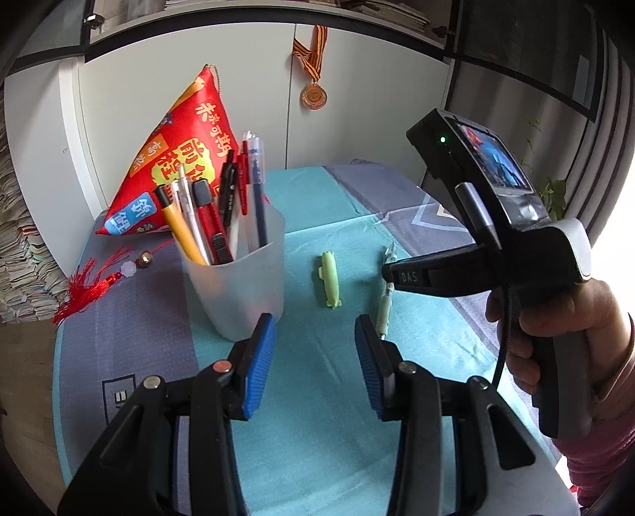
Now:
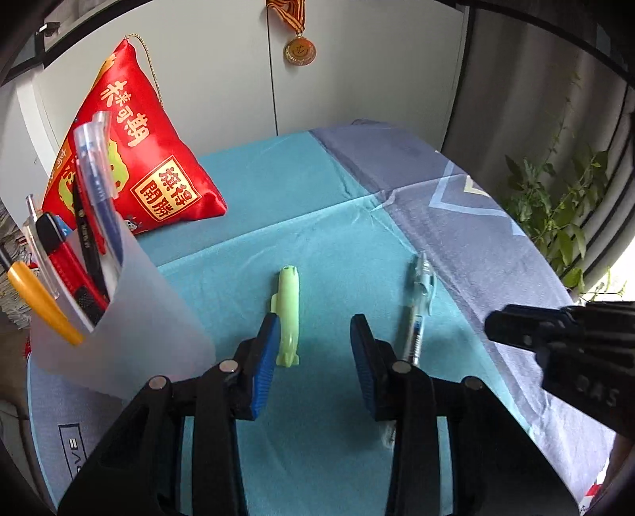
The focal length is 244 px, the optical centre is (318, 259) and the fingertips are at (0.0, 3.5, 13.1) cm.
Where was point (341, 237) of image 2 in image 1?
[358, 238]
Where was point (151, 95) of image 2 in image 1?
[226, 120]
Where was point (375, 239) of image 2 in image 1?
[378, 241]
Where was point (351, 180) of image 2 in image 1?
[357, 203]
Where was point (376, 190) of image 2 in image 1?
[376, 211]
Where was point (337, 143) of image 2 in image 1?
[345, 177]
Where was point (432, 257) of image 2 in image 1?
[415, 254]
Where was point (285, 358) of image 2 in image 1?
[331, 302]
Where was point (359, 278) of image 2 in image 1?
[371, 262]
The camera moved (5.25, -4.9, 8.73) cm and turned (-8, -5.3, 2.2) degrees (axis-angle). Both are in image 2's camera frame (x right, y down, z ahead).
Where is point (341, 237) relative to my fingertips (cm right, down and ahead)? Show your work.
In image 1: (358, 238)
Lens distortion: small
Corrected for the turn = (358, 238) rotated by (8, 5.3, -2.2) degrees = (381, 200)
Parallax in x = 381 - 341 = 40 px
Pixels from centre = 381 - 318 = 63 px
Depth = (focal length * move right - pixels from centre * move ahead) / parallax = (244 * 5.25 - 63 * 8.73) / 40 = (1281 - 549.99) / 40 = 731.01 / 40 = 18.3 cm
Right of the camera = (x - centre x) * depth / focal length = (341 - 318) * 18.3 / 244 = 1.7 cm
Down from the camera = (y - centre y) * depth / focal length = (237 - 259) * 18.3 / 244 = -1.7 cm
Offset = (right, down, depth) - fingertips = (1.7, -1.7, 18.3) - (0.0, 3.5, 13.1) = (1.7, -5.2, 5.2) cm
Would the fingertips close on that exact spot? no
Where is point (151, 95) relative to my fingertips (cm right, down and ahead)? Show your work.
In image 1: (226, 120)
Lens distortion: too large to triangulate
Depth: about 13.6 cm
Right of the camera: about -14.5 cm
Down from the camera: about -14.1 cm
Offset = (right, down, depth) - fingertips = (-14.5, -14.1, 13.6) - (0.0, 3.5, 13.1) = (-14.5, -17.6, 0.5) cm
Would the fingertips close on that exact spot? no
